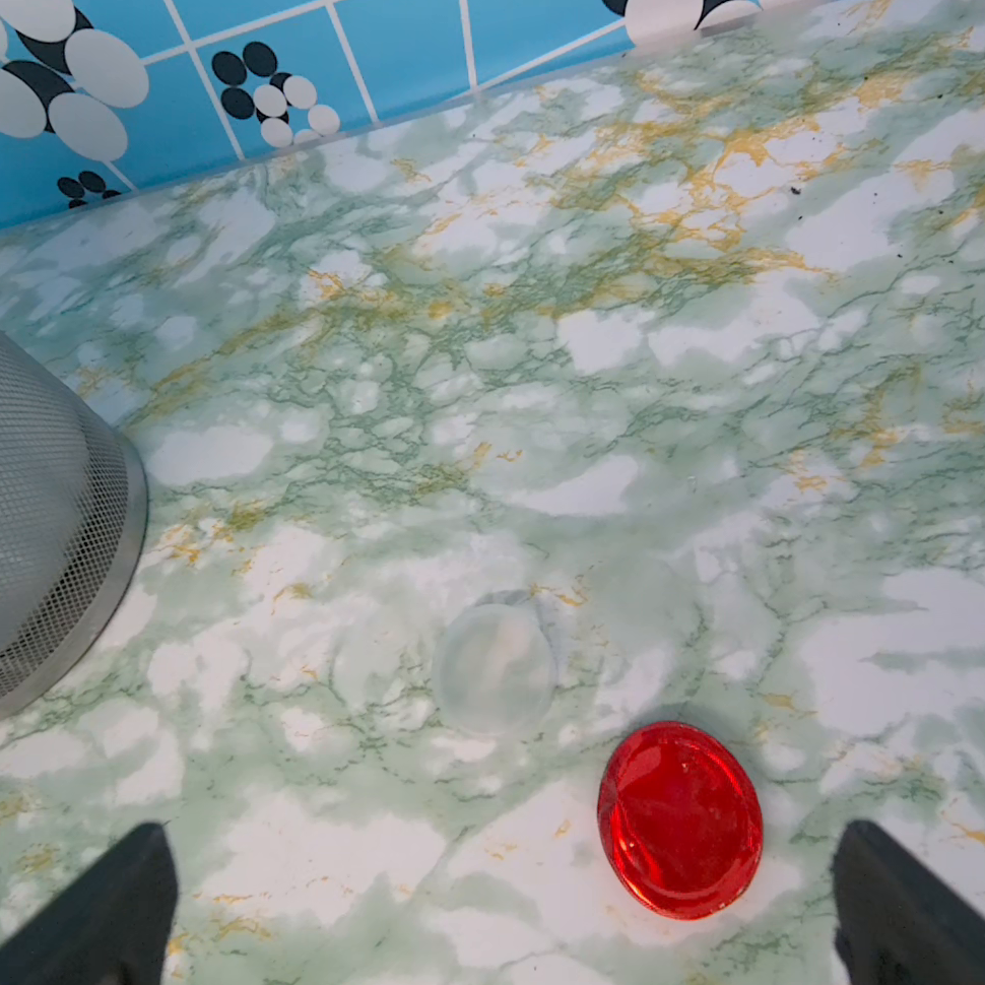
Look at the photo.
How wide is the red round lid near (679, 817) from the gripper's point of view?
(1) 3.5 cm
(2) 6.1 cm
2

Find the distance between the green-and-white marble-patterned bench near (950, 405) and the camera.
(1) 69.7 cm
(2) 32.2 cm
2

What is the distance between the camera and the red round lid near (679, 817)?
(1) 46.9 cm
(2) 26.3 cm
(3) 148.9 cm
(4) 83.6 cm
2

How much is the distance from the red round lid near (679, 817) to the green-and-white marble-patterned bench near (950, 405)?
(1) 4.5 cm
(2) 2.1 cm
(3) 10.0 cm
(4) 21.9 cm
4

